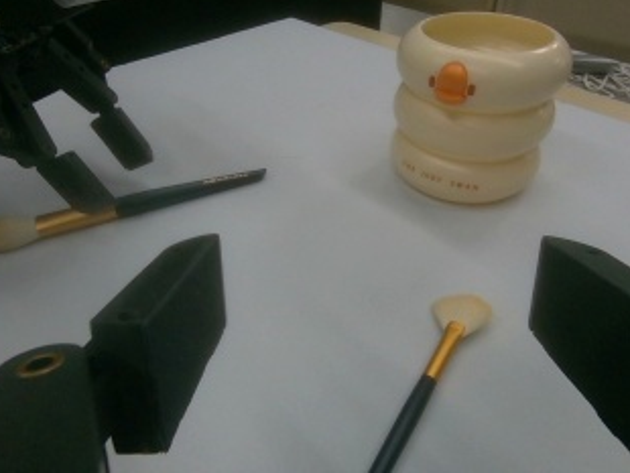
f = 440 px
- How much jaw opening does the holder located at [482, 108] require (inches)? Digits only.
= 3.8
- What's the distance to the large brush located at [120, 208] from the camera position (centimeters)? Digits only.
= 28.5
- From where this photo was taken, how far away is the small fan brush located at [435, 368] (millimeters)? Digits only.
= 195
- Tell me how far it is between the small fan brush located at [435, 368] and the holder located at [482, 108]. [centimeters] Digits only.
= 14.3
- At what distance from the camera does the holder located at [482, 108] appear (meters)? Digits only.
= 0.245
